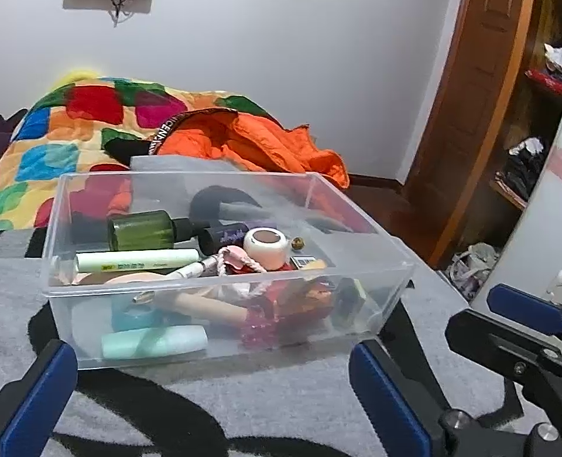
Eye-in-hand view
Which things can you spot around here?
A clear bin of bottles and tubes, a patchwork quilt, an orange garment, a brown door, shelves with things on them and gripper fingers.
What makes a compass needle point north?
Earth's magnetic field
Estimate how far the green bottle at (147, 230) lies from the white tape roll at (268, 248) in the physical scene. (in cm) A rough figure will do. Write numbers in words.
eleven centimetres
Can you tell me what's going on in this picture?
A clear plastic container full of small items sits on a grey and black patterned cover in a bedroom, with black and blue gripper fingers in the foreground.
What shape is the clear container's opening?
Roughly rectangular
